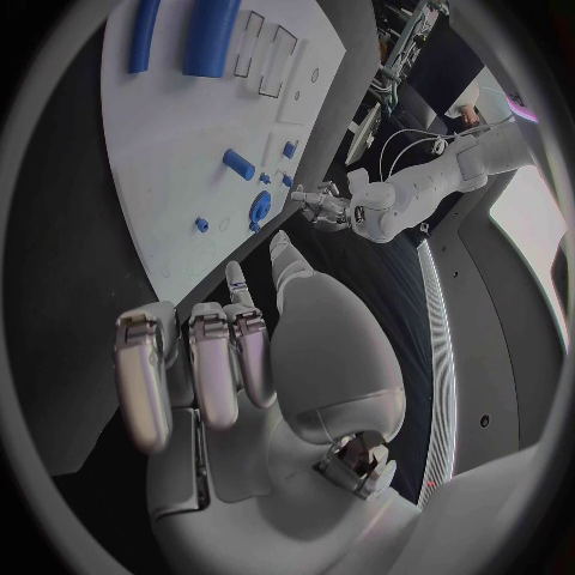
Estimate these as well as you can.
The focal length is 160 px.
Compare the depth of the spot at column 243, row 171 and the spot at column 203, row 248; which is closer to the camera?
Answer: That would be the spot at column 243, row 171.
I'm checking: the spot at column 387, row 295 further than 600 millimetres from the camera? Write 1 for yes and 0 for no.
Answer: 1
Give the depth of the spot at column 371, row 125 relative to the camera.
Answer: Approximately 1201 millimetres.
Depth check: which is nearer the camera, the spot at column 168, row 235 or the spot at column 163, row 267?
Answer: The spot at column 168, row 235 is nearer the lens.
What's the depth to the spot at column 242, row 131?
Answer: Maybe 157 millimetres.
